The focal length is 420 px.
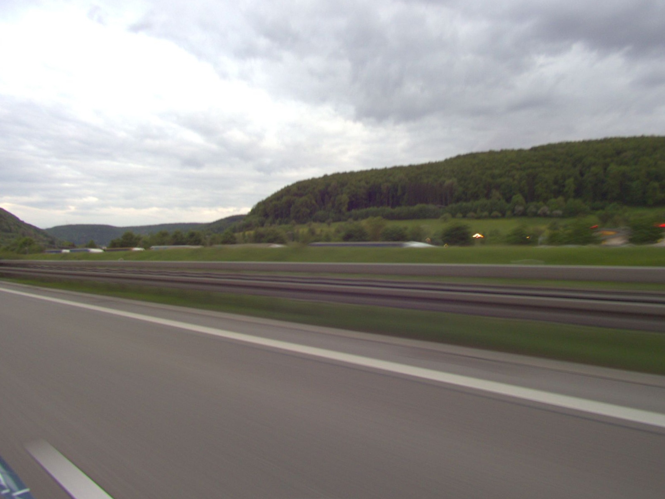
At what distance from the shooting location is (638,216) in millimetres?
60531

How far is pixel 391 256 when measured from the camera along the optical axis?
107 feet

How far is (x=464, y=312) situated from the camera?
6.30 metres

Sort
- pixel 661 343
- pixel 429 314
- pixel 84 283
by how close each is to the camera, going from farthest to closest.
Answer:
1. pixel 84 283
2. pixel 429 314
3. pixel 661 343

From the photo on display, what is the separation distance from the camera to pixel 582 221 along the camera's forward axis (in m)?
67.1

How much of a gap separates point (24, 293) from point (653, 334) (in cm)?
2017

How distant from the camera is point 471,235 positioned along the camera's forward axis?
256 feet

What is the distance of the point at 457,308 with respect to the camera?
252 inches

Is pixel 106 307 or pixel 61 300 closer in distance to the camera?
pixel 106 307

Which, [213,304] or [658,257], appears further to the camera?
[658,257]

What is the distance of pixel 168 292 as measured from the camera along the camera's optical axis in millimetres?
12408

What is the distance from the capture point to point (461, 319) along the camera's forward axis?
7.46 metres

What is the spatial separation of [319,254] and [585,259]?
66.9 feet

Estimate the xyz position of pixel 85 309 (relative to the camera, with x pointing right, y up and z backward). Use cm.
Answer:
(-699, -164, -1158)

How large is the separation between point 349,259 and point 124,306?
78.4 ft

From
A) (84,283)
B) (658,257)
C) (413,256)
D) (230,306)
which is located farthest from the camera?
(413,256)

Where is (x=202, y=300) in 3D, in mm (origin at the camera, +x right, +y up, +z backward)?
(-3594, -1379, -11406)

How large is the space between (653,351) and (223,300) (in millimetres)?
8893

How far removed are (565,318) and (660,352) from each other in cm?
109

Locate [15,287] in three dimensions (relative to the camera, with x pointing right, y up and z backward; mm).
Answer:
(-15274, -1787, -19541)

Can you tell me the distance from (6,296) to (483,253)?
2614 cm

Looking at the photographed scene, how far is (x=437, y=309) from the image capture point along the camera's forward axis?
6.58m

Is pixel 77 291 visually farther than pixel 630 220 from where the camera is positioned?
No
